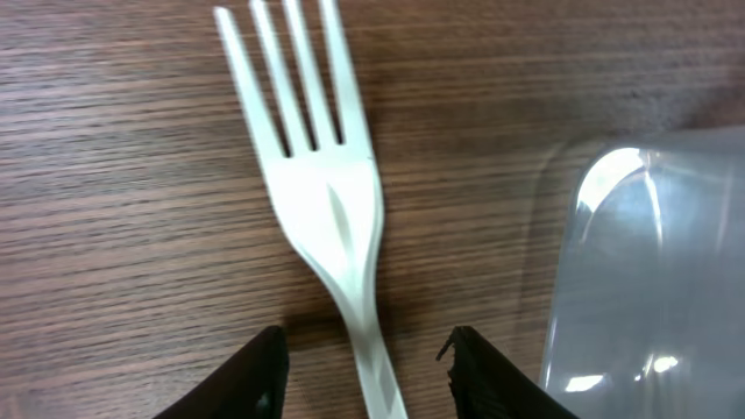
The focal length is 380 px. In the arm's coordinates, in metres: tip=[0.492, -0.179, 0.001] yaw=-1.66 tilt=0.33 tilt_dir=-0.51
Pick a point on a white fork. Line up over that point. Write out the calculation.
White fork: at (324, 187)
Where the gripper would land: (365, 327)
Error right in the picture ≈ -0.011 m
Error up in the picture ≈ 0.039 m
Picture right, in the arm's axes = (cos(yaw), sin(yaw)) = (cos(-1.66), sin(-1.66)) = (-0.089, -0.996)
Picture up, in the arm's axes = (-sin(yaw), cos(yaw)) = (0.996, -0.089)
Move = error right × picture right + error up × picture up = -0.011 × (-0.089, -0.996) + 0.039 × (0.996, -0.089) = (0.040, 0.007) m
Goal = tip + move = (0.492, -0.179) + (0.040, 0.007) = (0.532, -0.172) m
Distance to move = √(0.040² + 0.007²) = 0.041 m
Already lined up (within 0.02 m)? 0.041 ≥ 0.02, so no
